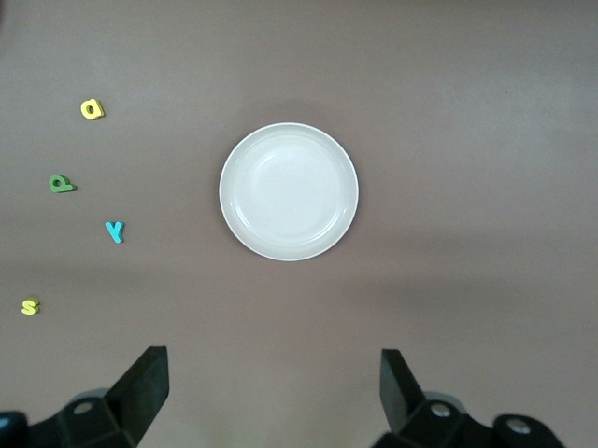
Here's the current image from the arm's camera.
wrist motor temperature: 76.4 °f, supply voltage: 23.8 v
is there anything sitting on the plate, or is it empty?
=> it's empty
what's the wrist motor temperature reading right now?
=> 76.4 °f
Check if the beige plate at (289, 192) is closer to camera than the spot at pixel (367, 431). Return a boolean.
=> true
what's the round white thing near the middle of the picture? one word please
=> plate
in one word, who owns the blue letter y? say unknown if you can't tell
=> unknown
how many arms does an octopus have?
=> eight arms
